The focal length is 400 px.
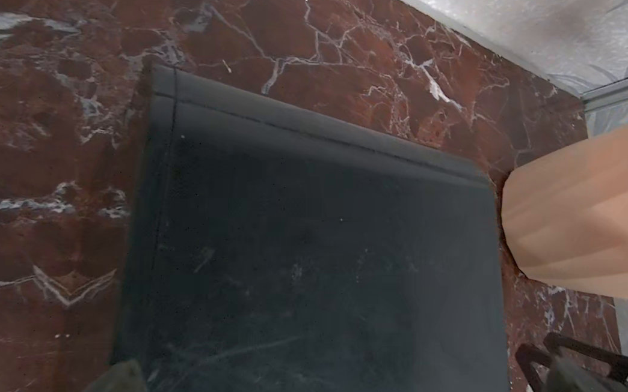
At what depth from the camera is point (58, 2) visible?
0.290 metres

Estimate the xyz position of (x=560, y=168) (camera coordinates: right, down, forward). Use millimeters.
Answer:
(302, -32, 473)

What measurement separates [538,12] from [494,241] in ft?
1.658

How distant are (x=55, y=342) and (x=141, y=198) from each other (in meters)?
0.193

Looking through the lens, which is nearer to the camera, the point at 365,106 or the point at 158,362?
the point at 158,362

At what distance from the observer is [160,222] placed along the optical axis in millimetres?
130

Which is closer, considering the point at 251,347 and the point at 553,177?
the point at 251,347

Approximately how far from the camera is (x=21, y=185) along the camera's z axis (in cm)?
26.8

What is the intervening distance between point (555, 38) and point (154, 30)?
621 millimetres

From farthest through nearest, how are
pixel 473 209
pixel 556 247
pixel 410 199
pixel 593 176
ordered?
pixel 556 247
pixel 593 176
pixel 473 209
pixel 410 199

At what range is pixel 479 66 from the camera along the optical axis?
569mm

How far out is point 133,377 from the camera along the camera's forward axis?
100 millimetres

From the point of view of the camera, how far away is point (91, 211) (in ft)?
0.940

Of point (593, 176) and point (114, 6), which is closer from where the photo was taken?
point (114, 6)

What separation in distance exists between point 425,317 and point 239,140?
111 mm

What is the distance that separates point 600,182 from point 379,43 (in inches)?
11.13

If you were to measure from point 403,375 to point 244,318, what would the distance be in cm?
7.6

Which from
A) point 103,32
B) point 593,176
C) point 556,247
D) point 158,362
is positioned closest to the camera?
point 158,362

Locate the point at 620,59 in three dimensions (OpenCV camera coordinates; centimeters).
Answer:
(55.3, -23.1, 67.3)

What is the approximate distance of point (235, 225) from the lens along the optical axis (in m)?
0.142

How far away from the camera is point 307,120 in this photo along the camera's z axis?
169 mm

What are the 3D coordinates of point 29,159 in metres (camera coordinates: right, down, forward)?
(-0.182, -0.024, 0.271)

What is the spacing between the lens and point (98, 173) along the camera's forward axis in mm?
291
